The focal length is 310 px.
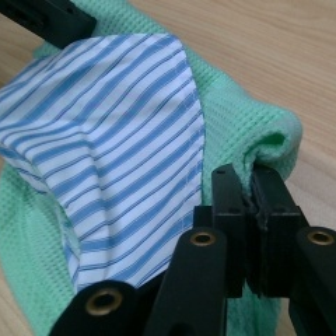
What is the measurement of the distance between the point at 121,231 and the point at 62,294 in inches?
1.26

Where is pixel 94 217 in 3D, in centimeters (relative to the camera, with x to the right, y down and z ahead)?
(-2.6, 1.8, 11.5)

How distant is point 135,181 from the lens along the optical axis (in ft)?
0.417

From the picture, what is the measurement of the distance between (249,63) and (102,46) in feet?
0.305

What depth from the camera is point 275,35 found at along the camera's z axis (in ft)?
0.645

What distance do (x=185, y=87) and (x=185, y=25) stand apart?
0.114 meters

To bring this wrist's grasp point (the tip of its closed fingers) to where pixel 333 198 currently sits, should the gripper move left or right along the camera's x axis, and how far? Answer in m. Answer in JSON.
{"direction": "right", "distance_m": 0.052}

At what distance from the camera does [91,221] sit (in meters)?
0.114

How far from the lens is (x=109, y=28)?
6.09 inches

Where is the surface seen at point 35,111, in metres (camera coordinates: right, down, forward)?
(-0.059, -0.026, 0.150)

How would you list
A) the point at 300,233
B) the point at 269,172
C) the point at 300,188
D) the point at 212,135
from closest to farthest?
the point at 300,233 < the point at 269,172 < the point at 212,135 < the point at 300,188

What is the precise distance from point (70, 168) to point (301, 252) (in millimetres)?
97

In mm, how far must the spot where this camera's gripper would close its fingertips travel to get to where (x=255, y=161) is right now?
19

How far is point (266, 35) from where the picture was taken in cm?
19.8

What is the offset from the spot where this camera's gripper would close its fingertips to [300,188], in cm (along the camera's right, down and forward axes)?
(3.8, 0.4, 3.1)

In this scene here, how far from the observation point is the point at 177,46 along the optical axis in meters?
0.141

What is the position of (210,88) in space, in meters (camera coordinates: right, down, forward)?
(0.019, -0.034, 0.129)

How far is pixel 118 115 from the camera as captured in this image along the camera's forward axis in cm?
14.8

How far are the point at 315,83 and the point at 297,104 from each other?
0.020 m

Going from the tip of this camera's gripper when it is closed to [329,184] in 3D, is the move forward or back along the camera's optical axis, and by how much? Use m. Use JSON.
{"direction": "forward", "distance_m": 0.028}

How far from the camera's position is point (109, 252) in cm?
10.7

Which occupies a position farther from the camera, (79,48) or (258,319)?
(79,48)

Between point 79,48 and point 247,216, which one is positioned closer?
point 247,216

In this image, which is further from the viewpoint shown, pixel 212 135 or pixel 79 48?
pixel 79 48

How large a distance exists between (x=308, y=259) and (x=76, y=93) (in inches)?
4.96

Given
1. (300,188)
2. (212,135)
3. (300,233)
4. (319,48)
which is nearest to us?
(300,233)

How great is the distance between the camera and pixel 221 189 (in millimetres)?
84
